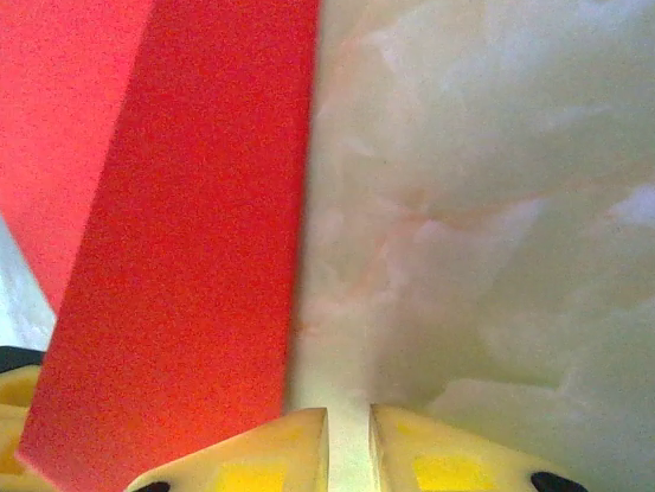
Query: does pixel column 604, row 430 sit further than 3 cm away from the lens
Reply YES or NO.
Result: YES
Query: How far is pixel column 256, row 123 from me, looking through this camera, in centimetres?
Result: I'd estimate 9.1 cm.
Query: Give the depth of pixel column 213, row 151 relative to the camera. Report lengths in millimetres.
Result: Roughly 95 mm.
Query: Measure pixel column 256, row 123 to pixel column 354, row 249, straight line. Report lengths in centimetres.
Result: 3.1 cm or so.
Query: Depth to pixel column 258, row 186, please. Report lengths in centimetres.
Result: Somewhere near 9.6 cm.
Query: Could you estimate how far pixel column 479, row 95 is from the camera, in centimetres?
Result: It's about 6.5 cm away.
